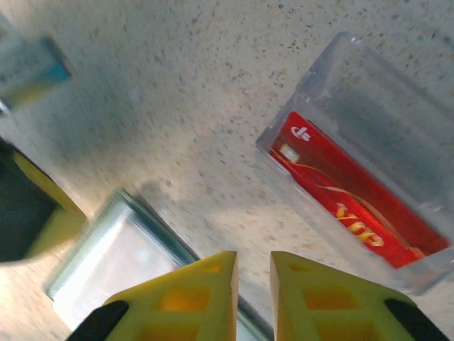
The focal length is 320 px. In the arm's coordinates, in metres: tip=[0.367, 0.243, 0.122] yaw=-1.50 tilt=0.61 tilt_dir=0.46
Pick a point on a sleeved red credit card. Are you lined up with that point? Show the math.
Sleeved red credit card: pixel (386, 225)
Going straight down, the gripper lands at: (298, 221)
Error right in the picture ~ 0.047 m
Error up in the picture ~ 0.004 m
Picture right, in the arm's axes = (cos(yaw), sin(yaw)) = (cos(-1.50), sin(-1.50)) = (0.071, -0.997)
Picture up, in the arm's axes = (-sin(yaw), cos(yaw)) = (0.997, 0.071)
Move = error right * picture right + error up * picture up = 0.047 * (0.071, -0.997) + 0.004 * (0.997, 0.071) = (0.007, -0.047) m
Goal = tip + move = (0.367, 0.243) + (0.007, -0.047) = (0.374, 0.196) m
Length of the move = sqrt(0.007**2 + (-0.047)**2) = 0.048 m
Lined up (within 0.02 m)? 0.048 >= 0.02, so no
